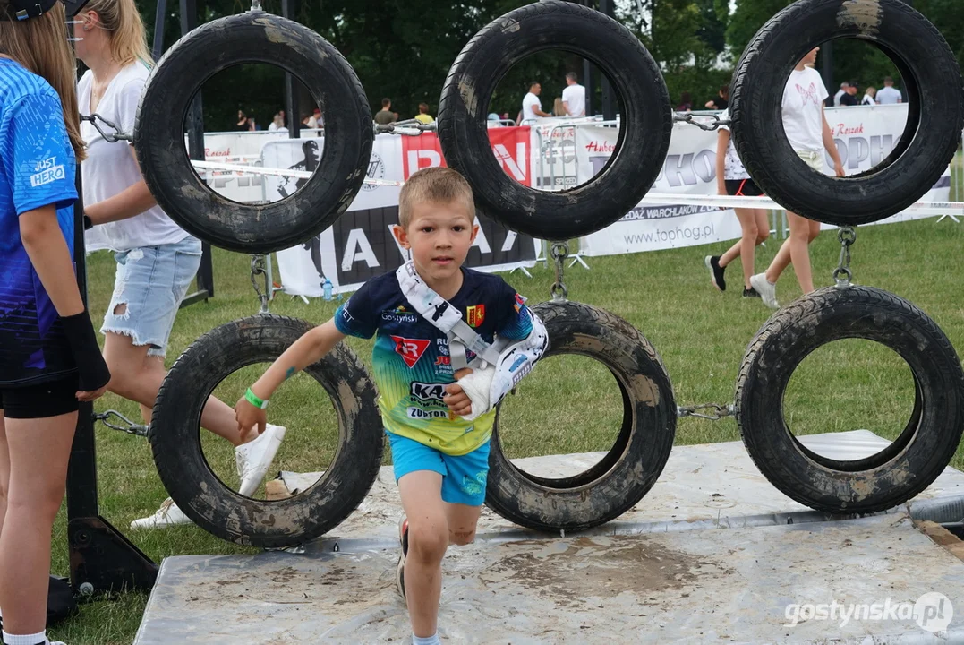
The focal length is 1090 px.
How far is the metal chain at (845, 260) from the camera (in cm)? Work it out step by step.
Edges: (847, 226), (841, 287)
True size ≈ 24.1 cm
Size in pixels = √((847 - 841)² + (287 - 226)²) = 61 px
Depth = focal length · true size / size in pixels = 1090 · 24.1 / 61 = 430.6 cm
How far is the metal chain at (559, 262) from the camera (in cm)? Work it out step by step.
Edges: (559, 241), (559, 301)
True size ≈ 23.2 cm
Size in pixels = 301 - 241 = 60 px
Depth = focal length · true size / size in pixels = 1090 · 23.2 / 60 = 421.5 cm
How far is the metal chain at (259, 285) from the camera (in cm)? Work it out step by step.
Edges: (258, 255), (264, 314)
True size ≈ 22.6 cm
Size in pixels = √((264 - 258)² + (314 - 255)²) = 59 px
Depth = focal length · true size / size in pixels = 1090 · 22.6 / 59 = 417.5 cm
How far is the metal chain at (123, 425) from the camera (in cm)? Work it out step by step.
Edges: (94, 412), (147, 437)
True size ≈ 22.2 cm
Size in pixels = √((147 - 94)² + (437 - 412)²) = 59 px
Depth = focal length · true size / size in pixels = 1090 · 22.2 / 59 = 410.1 cm
